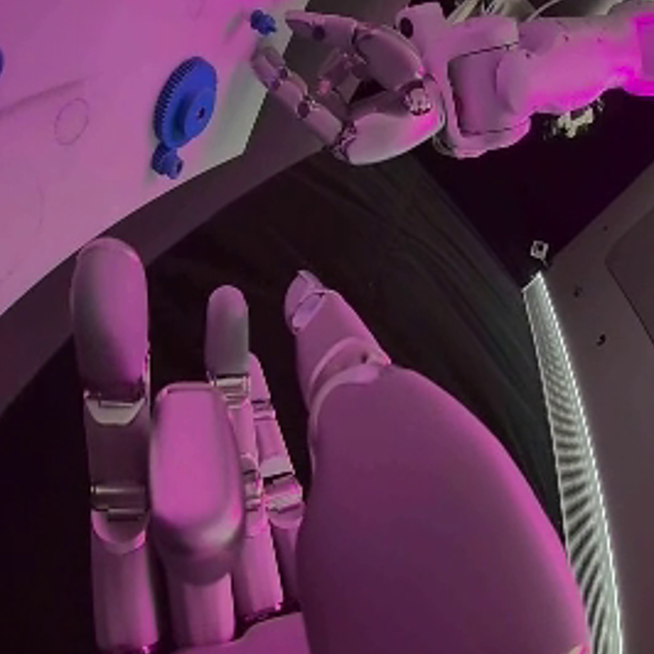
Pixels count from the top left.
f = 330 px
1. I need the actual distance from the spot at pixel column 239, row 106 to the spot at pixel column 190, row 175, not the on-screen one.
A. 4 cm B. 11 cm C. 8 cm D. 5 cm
C.
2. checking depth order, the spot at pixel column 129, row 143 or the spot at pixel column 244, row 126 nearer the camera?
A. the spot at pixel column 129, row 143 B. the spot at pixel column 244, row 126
A.
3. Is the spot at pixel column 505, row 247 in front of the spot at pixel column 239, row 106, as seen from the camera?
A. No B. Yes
A.
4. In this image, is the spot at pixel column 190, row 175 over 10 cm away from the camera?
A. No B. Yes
B.
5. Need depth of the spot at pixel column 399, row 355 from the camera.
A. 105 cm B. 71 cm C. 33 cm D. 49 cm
A.
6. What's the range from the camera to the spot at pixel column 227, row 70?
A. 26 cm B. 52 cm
A.
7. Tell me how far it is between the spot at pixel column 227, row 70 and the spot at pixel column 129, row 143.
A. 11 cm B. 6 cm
A.
